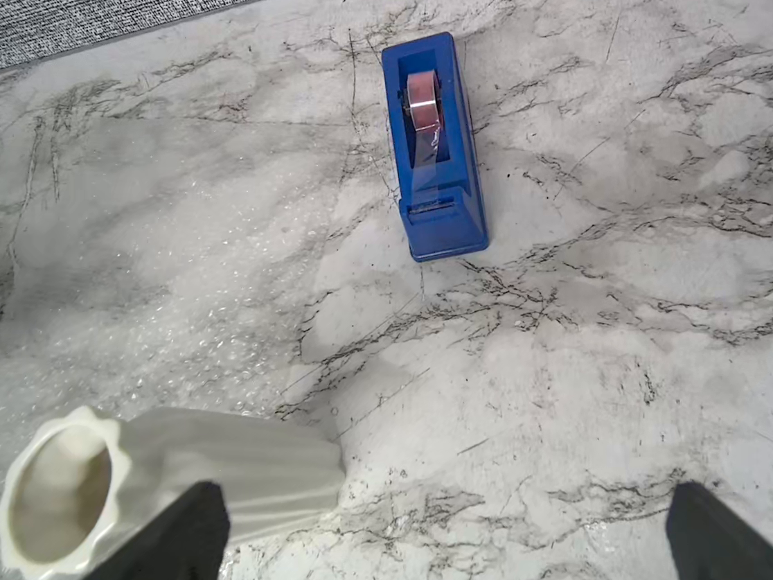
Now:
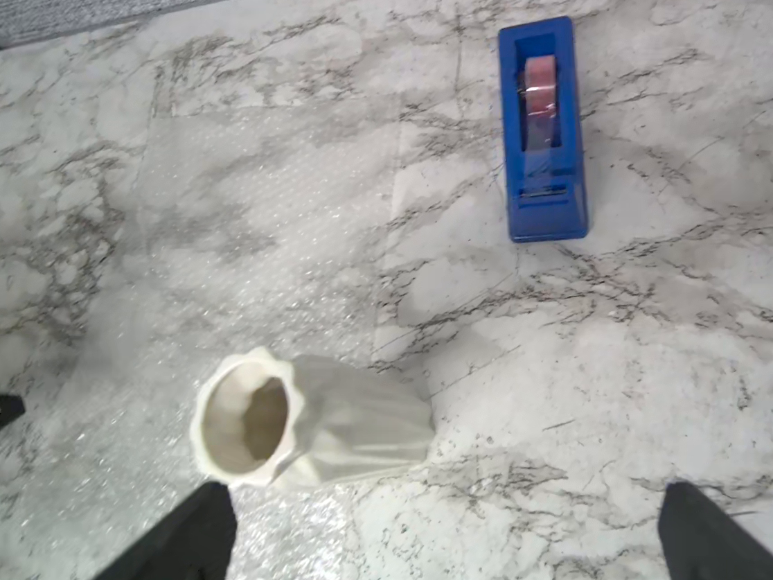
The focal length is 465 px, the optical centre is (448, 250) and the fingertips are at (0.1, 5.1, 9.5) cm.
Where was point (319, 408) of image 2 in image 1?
[159, 469]
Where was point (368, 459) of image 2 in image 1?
[261, 516]
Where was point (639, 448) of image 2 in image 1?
[553, 459]
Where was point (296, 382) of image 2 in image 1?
[121, 442]
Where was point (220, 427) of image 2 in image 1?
[42, 508]
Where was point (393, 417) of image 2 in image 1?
[293, 464]
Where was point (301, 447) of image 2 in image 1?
[133, 517]
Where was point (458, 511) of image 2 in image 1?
[373, 558]
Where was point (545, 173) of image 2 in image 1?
[433, 187]
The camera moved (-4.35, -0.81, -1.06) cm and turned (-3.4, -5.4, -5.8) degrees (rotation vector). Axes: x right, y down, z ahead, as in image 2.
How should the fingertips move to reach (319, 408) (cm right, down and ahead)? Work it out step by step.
Match in image 1: (159, 469)
Lens distortion: small
Without the rotation = (159, 469) rotated by (3.4, 5.4, 5.8) degrees = (205, 400)
Disparity in x = 205 - 319 = -114 px
Pixels from centre = 205 - 448 = -243 px
Depth = (focal length · move right - pixels from centre · move ahead) / disparity = (465 · (-4.35) - (-243) · (-1.06)) / (-114) = (-2022.75 - 257.58) / (-114) = -2280.33 / (-114) = 20.0 cm
Right of the camera ≈ -5.6 cm
Down from the camera ≈ 6.3 cm
Offset = (right, down, depth) - fingertips = (-5.6, 6.3, 20.0) - (0.1, 5.1, 9.5) = (-5.7, 1.2, 10.5) cm
Is that point where the fingertips would close? no
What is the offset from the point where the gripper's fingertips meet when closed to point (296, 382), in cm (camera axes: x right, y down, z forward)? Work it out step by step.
Match in image 1: (121, 442)
Lens distortion: small
Without the rotation = (121, 442) rotated by (3.4, 5.4, 5.8) degrees = (173, 371)
Disparity in x = 173 - 296 = -123 px
Pixels from centre = 173 - 448 = -275 px
Depth = (focal length · move right - pixels from centre · move ahead) / disparity = (465 · (-4.35) - (-275) · (-1.06)) / (-123) = (-2022.75 - 291.5) / (-123) = -2314.25 / (-123) = 18.8 cm
Right of the camera ≈ -6.2 cm
Down from the camera ≈ 5.0 cm
Offset = (right, down, depth) - fingertips = (-6.2, 5.0, 18.8) - (0.1, 5.1, 9.5) = (-6.3, -0.1, 9.3) cm
Is that point where the fingertips would close? no
